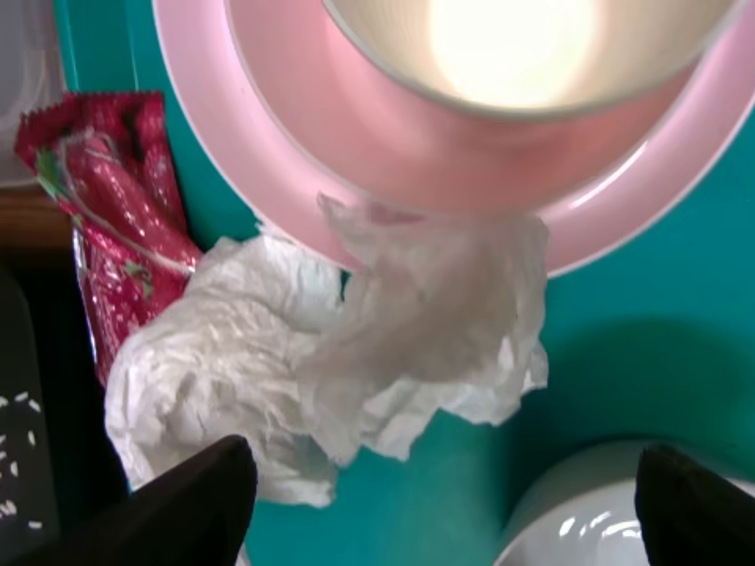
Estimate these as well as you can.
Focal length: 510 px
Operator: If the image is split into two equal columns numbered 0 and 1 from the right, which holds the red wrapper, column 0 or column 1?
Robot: column 1
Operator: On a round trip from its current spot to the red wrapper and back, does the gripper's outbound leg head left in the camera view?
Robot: yes
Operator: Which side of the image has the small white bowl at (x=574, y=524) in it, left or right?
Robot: right
